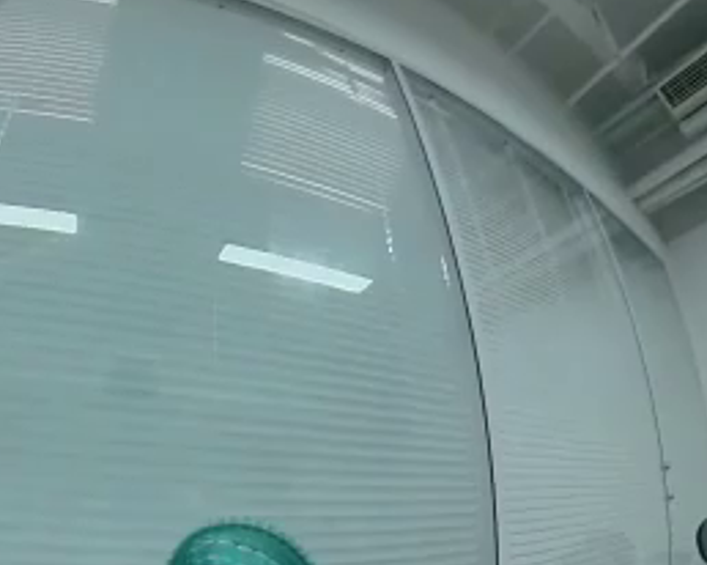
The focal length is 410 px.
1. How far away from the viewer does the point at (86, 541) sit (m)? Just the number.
0.331
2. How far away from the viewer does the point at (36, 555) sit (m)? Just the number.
0.289
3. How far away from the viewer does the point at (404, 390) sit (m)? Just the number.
0.729
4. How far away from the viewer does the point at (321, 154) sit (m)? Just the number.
0.921
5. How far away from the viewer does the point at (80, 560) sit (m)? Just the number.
0.316
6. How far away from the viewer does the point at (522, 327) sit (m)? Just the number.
1.041
